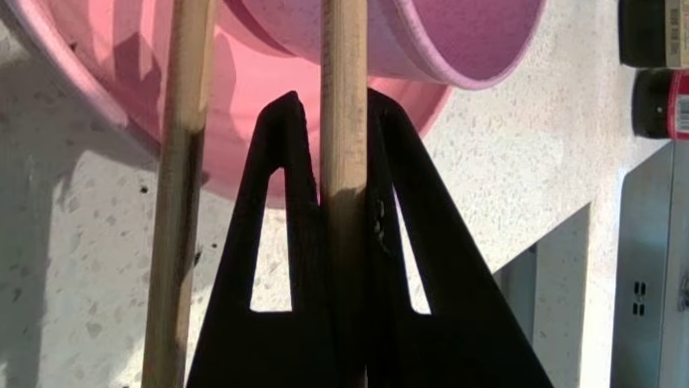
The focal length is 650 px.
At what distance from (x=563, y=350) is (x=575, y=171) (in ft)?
0.59

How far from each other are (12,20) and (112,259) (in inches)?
2.28

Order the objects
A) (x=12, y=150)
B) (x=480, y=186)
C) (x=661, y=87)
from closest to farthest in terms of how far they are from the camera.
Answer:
(x=12, y=150), (x=480, y=186), (x=661, y=87)

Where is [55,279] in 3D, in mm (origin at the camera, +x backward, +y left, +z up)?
(-135, 62, -19)

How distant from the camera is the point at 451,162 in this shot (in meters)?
0.29

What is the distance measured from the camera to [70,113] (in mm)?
132

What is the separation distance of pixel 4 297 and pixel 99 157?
0.04 m

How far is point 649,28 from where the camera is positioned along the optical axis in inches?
19.02

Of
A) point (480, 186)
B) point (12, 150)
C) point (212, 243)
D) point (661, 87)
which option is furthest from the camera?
point (661, 87)

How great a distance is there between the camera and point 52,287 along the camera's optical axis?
5.30 inches

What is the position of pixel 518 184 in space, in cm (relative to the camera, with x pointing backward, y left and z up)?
(-36.9, -9.4, 0.6)

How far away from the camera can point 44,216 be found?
0.429 ft

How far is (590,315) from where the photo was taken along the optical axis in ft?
1.83

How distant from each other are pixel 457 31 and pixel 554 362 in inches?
17.77

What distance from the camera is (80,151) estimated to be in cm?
13.6

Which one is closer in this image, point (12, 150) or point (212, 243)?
point (12, 150)

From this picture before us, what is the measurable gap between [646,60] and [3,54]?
0.48 meters

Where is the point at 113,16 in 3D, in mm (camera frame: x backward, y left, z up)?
(-129, 49, 37)

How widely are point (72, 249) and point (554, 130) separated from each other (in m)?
0.33

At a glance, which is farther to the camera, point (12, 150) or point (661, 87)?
point (661, 87)

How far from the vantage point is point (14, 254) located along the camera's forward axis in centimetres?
12.7

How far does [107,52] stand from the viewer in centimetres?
12.8
